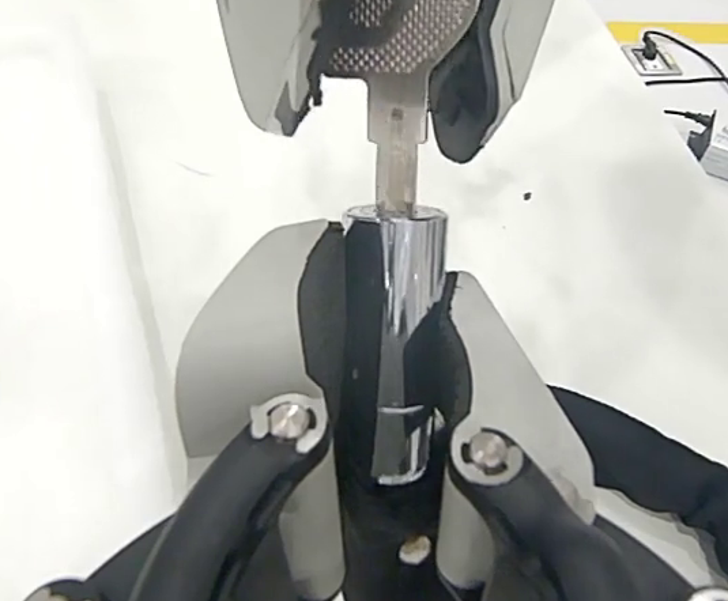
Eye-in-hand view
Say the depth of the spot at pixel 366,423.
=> 111 millimeters.
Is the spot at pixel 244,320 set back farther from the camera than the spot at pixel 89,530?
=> No.
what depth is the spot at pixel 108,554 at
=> 180 millimeters.
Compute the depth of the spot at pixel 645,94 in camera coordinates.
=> 434 millimeters.
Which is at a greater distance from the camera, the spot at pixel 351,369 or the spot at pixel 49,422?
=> The spot at pixel 49,422.
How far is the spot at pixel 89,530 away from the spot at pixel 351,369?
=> 118 millimeters.
